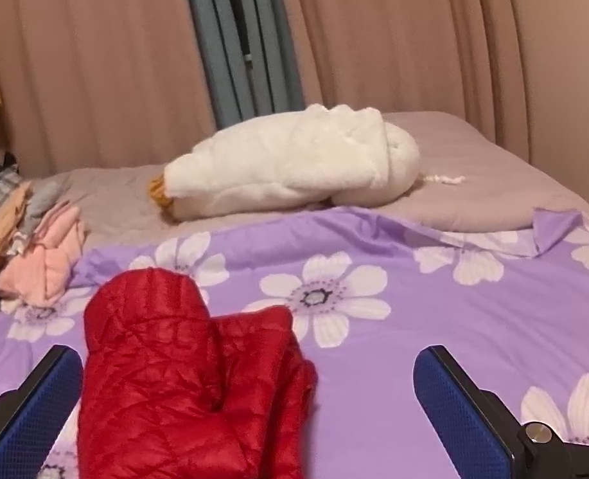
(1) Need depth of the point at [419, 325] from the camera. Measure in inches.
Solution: It's 20.9in away.
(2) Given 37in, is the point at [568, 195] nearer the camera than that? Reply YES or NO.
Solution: YES
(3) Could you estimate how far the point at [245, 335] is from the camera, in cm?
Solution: Approximately 42.2cm.
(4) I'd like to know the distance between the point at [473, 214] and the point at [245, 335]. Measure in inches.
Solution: ~19.9in
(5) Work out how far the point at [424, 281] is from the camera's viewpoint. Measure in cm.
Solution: Roughly 61.8cm.
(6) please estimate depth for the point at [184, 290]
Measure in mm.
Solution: Roughly 412mm.
